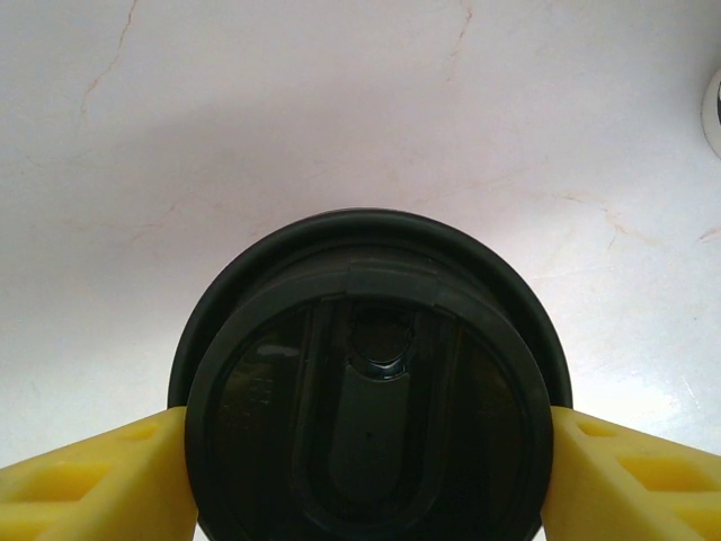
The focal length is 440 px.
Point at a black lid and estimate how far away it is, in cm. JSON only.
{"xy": [366, 399], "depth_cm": 8.1}
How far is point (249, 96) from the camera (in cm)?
21.1
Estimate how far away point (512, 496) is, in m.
0.083
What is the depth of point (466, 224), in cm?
20.8
